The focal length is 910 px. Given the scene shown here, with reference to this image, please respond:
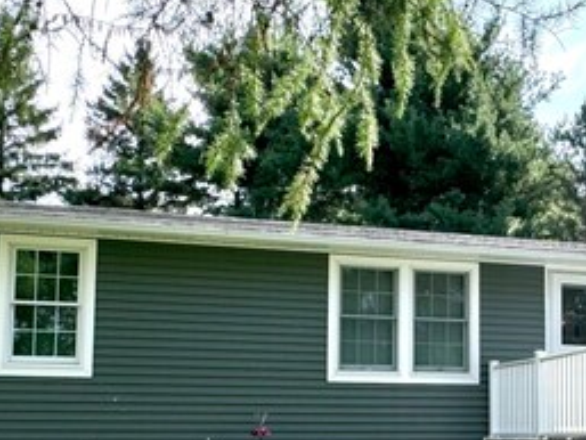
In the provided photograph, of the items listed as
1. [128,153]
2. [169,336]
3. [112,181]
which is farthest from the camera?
[112,181]

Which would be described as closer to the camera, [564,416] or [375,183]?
[564,416]

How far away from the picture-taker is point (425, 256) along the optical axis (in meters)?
11.1

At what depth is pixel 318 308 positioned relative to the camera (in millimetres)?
10909

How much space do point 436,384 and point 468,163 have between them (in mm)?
11777

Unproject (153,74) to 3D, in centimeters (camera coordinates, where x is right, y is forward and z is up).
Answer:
(-46, 340, 49)

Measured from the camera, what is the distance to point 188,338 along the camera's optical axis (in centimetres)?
1059

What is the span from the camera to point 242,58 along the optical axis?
345 centimetres

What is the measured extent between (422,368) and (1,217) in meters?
4.91

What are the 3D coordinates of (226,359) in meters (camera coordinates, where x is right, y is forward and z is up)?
(-0.74, 10.60, -1.60)

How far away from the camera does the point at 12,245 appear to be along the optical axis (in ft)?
34.2

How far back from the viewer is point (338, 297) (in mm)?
10969

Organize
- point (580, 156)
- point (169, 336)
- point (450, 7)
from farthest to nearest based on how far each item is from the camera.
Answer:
point (580, 156) > point (169, 336) > point (450, 7)

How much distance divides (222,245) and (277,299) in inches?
34.5

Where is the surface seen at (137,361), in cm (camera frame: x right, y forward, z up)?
(-169, 1045, -159)

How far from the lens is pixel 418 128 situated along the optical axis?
21.8m

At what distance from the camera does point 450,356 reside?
1111cm

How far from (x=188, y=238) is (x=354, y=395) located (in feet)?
8.59

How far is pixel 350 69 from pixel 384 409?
316 inches

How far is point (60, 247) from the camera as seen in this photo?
34.6 feet

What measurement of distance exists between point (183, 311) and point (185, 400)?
39.5 inches

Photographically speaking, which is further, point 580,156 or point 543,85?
point 580,156

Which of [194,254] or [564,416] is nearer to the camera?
[564,416]
